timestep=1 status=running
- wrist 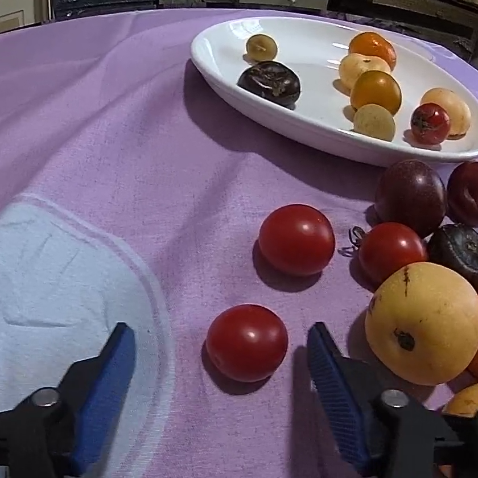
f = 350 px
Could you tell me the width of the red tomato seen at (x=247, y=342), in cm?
2.8 centimetres.
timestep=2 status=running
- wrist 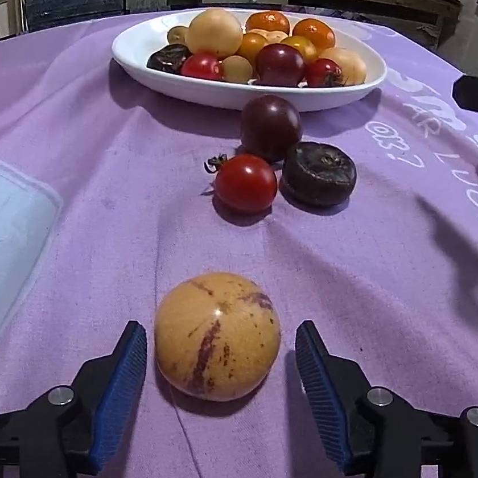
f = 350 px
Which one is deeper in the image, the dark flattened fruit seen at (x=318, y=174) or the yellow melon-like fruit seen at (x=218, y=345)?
The dark flattened fruit.
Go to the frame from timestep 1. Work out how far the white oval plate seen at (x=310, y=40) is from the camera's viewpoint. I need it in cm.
32.2 centimetres.
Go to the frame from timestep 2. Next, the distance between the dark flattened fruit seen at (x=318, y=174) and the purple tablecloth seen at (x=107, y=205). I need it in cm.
11.3 centimetres.
